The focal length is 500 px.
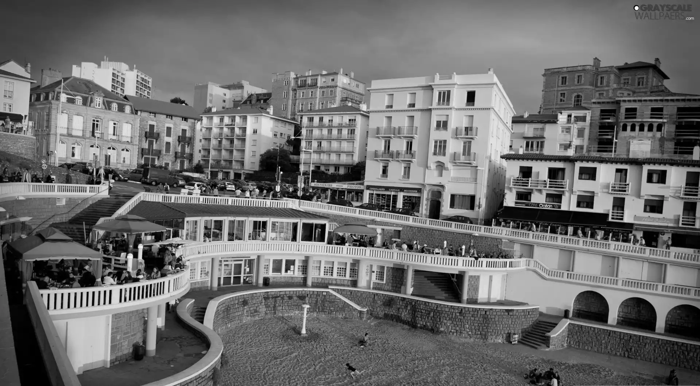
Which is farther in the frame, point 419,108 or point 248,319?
point 419,108

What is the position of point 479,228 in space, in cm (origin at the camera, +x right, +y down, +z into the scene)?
(1030, 285, 3981)

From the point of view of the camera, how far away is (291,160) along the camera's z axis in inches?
3118

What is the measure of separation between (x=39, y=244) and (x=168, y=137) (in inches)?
2326

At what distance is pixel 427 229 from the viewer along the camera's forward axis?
4075 centimetres

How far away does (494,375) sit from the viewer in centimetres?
2553

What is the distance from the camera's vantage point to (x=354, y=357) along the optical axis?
25.6m

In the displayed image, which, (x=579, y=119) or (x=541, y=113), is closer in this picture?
(x=579, y=119)

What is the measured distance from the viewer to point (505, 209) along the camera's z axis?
45.9 m

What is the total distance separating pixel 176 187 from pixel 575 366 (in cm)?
3613

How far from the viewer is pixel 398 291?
34.6 m

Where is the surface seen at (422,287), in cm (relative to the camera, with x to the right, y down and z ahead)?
(501, 654, 3459)

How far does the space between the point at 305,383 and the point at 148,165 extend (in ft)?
177

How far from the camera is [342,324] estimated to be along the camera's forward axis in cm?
3080

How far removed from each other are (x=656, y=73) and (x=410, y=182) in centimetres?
4559

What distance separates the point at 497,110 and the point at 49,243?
44.9 m

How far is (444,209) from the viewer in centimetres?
5028

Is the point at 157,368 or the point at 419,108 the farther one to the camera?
the point at 419,108

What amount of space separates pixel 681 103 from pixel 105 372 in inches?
2302

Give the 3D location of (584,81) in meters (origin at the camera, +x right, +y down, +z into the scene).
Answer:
(34.55, -16.29, 73.44)

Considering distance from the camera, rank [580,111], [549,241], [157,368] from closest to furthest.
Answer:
[157,368], [549,241], [580,111]

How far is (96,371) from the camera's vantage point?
16125 mm

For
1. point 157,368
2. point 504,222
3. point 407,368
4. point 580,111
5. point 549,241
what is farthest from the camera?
point 580,111
